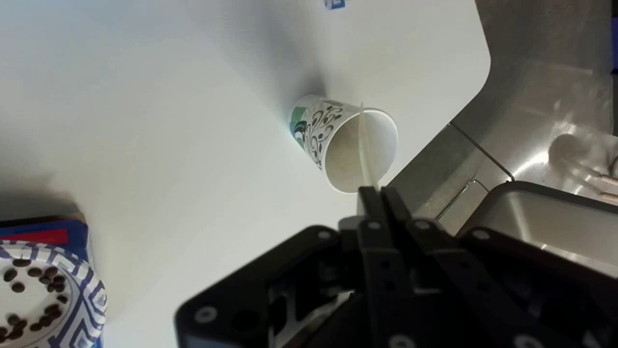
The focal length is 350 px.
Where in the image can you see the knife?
(365, 152)

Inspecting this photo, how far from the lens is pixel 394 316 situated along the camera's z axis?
0.076 m

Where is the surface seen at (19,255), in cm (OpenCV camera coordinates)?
(-22.5, 6.2, 27.3)

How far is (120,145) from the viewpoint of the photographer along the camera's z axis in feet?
1.141

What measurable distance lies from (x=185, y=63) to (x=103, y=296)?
0.767 ft

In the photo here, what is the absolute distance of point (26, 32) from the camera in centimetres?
28.0

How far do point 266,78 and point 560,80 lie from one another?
7.357ft

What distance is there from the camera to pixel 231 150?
1.335ft

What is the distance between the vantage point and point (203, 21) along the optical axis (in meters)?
0.336

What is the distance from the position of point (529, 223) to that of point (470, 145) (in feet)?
1.986

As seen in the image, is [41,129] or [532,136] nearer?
[41,129]

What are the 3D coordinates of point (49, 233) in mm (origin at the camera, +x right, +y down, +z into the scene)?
(-230, 52, 311)

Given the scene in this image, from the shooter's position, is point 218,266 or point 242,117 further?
point 218,266

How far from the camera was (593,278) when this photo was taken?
0.099m

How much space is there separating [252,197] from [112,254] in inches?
6.55

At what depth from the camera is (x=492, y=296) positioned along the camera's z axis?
85 millimetres

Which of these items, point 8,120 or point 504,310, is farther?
point 8,120

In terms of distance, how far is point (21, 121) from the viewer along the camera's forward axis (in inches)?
11.90
